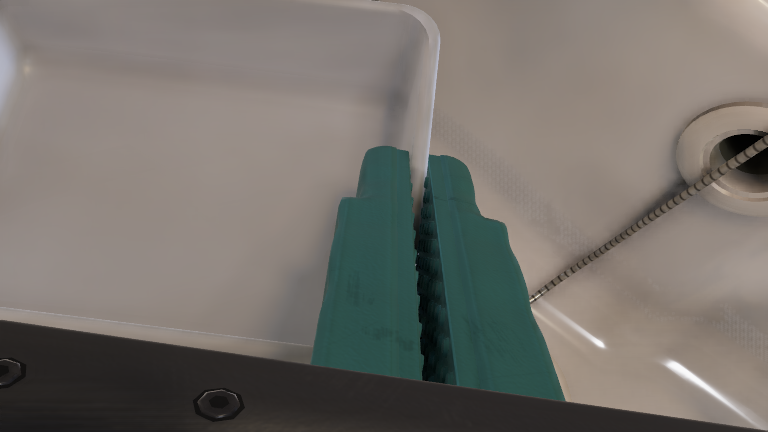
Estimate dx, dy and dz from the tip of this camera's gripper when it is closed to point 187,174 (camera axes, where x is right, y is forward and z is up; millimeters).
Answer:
(-65, 23, 6)

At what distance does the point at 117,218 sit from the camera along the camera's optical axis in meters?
0.202

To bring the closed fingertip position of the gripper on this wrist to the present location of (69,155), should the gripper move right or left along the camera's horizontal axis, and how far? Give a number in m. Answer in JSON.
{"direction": "left", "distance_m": 0.100}

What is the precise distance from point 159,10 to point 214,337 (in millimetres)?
100

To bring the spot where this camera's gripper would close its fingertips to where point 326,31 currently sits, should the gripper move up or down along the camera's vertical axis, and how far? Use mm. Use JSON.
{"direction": "up", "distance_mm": 46}

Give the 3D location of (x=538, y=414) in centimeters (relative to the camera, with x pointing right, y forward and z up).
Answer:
(1.6, 7.4, -2.1)

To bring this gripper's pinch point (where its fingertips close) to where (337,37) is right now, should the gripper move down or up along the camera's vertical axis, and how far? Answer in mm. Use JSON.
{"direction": "up", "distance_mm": 45}

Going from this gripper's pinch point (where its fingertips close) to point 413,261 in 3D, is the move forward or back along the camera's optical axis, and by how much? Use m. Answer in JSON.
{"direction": "back", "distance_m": 0.060}

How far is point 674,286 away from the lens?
279 millimetres

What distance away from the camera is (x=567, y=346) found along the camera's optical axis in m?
0.304

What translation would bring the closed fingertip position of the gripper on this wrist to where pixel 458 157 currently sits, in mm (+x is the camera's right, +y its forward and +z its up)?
(25, 112, 19)

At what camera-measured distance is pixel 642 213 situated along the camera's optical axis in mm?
261

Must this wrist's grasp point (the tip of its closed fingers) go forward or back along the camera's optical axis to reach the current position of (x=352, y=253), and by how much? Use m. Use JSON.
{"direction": "back", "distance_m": 0.063}

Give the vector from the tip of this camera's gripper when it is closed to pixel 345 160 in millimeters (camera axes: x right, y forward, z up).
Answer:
(-18, 28, 11)

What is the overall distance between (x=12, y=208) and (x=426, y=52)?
0.125m

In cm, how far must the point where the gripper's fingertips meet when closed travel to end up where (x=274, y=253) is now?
4.4

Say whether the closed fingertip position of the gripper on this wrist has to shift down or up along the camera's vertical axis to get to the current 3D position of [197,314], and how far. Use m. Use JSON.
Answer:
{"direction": "down", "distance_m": 0.033}

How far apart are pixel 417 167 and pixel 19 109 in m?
0.129

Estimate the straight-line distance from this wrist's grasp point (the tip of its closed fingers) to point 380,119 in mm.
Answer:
42

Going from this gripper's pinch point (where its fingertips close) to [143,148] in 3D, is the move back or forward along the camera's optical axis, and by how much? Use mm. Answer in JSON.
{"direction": "forward", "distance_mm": 26}
